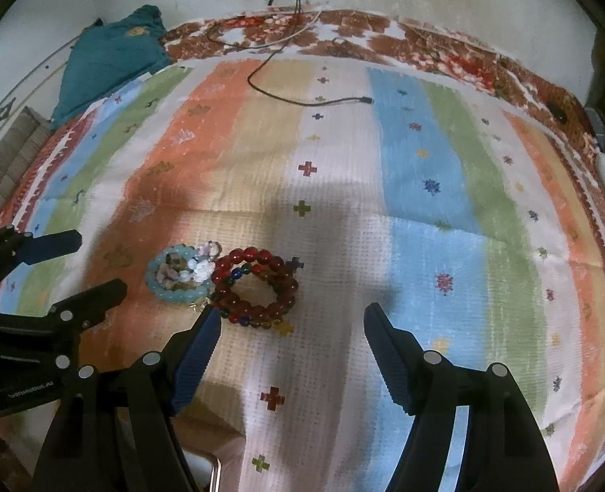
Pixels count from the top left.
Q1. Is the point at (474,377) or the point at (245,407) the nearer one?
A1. The point at (474,377).

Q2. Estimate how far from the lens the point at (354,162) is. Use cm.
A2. 26.7 cm.

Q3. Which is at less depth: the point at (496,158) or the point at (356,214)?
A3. The point at (356,214).

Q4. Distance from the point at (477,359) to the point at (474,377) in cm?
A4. 15.0 cm.

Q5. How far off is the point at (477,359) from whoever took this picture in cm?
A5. 16.7 cm.

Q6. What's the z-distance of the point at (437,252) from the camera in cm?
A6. 21.0 cm.

